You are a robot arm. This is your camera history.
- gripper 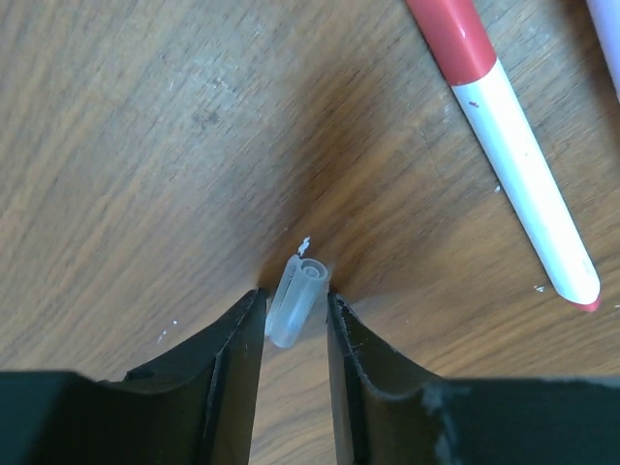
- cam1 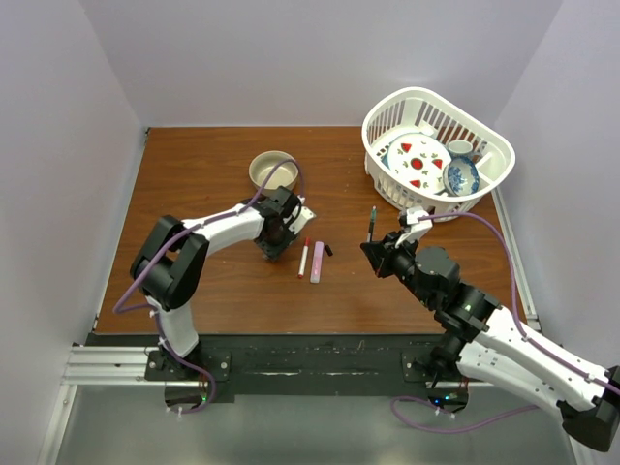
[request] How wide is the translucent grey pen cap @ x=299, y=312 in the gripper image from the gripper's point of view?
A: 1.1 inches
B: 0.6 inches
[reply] B
